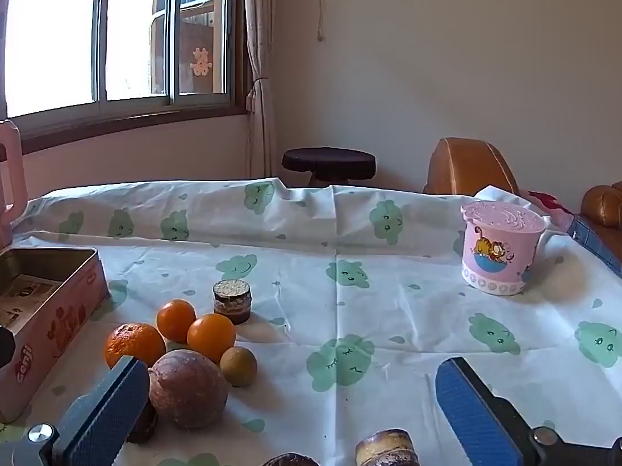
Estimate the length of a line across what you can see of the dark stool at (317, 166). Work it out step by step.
True size ≈ 57.0 cm
Edges: (283, 166), (375, 166)
Apparent size = 375 − 283 = 92 px
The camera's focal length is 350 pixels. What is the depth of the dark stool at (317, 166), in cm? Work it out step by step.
Distance = focal length × true size ÷ apparent size = 350 × 57.0 ÷ 92 = 216.8 cm
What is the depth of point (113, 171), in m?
1.422
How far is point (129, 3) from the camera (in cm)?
129.1
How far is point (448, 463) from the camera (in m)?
0.166
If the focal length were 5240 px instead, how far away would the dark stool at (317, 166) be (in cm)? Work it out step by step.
Distance = focal length × true size ÷ apparent size = 5240 × 57.0 ÷ 92 = 3246.5 cm
